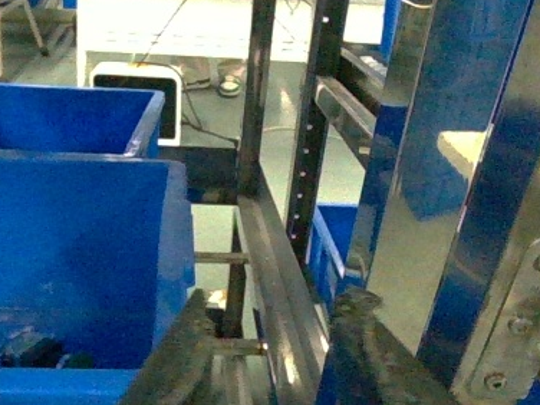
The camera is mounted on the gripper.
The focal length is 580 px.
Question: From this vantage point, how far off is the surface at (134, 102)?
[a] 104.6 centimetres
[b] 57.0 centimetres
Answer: a

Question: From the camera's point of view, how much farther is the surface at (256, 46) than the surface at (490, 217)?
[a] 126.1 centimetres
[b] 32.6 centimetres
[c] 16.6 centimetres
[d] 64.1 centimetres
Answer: d

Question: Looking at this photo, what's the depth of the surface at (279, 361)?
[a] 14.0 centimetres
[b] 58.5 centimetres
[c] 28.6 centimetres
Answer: b

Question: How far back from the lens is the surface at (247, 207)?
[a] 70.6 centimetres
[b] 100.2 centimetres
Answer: b

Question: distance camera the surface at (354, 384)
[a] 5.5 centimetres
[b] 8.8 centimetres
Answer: b

